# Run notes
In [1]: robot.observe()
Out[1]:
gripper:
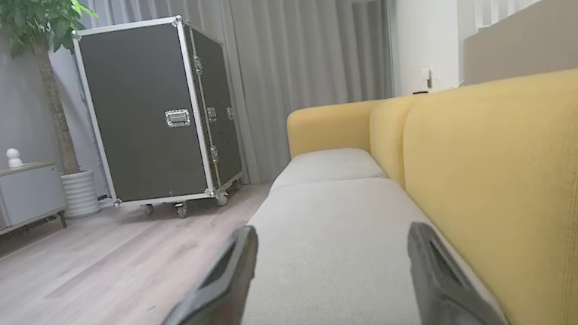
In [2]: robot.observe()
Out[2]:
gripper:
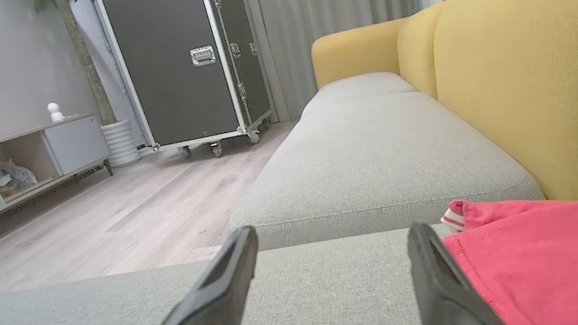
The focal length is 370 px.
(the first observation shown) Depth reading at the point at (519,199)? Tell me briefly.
The camera is 0.53 metres from the point at (519,199).
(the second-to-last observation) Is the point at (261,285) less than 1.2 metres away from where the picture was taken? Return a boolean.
True
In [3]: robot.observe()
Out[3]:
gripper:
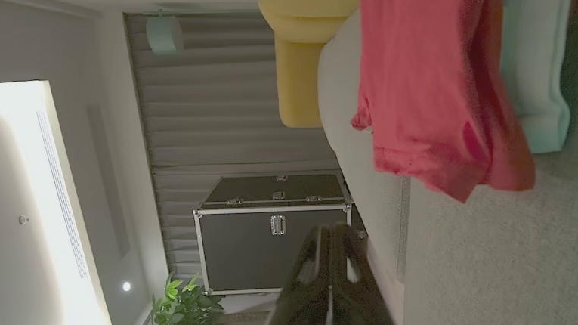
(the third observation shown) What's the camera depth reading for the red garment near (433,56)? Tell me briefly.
The camera is 0.16 metres from the red garment near (433,56).
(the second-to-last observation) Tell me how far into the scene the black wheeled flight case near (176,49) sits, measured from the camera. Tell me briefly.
2.65 metres, roughly.
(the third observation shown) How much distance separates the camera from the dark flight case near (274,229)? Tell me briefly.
Looks like 2.81 metres.
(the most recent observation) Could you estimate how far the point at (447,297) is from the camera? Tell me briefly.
I'd say 0.26 metres.
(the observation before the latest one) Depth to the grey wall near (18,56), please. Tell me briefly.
Close to 2.90 metres.
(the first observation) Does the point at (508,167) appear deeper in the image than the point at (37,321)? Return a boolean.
False
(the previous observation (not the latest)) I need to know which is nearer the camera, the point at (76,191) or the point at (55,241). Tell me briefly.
The nearer one is the point at (55,241).
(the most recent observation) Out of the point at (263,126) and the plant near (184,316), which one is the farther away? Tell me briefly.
That's the point at (263,126).
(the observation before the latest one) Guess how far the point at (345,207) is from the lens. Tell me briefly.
Looks like 0.60 metres.
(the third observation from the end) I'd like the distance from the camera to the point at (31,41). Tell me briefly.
3.03 metres or so.
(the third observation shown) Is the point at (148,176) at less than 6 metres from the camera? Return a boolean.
True
